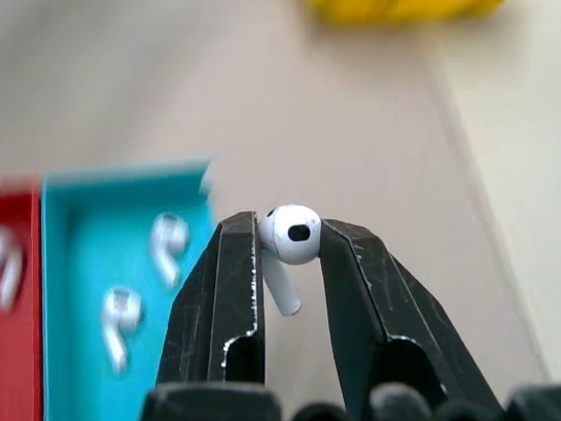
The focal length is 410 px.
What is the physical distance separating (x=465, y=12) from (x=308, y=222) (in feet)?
1.05

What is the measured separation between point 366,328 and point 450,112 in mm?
273

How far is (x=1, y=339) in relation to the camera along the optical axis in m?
0.17

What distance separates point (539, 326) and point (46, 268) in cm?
26.5

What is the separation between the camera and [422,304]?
0.07 meters

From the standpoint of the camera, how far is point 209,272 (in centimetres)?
7.2

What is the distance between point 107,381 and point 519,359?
217 millimetres

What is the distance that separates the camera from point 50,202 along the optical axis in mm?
176

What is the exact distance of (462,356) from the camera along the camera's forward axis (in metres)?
0.06

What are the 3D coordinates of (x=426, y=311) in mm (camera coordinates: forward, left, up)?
(67, -24, -16)

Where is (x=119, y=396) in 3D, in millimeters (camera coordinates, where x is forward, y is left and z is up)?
(168, 67, -78)

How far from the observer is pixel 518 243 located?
267 mm

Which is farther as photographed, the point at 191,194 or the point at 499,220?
the point at 499,220

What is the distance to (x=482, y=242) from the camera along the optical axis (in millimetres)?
260

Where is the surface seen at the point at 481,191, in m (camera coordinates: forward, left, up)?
(0.277, -0.133, 0.012)

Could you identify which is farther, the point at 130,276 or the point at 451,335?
the point at 130,276

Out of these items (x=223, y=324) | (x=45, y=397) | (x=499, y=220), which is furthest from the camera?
(x=499, y=220)

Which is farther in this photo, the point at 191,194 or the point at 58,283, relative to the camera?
the point at 191,194

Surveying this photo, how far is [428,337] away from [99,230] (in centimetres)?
17.0

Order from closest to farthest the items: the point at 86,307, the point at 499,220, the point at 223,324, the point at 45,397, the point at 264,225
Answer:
1. the point at 223,324
2. the point at 264,225
3. the point at 45,397
4. the point at 86,307
5. the point at 499,220

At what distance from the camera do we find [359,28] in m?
0.31

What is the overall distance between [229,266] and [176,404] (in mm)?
28

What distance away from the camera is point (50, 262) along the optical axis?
0.546 ft
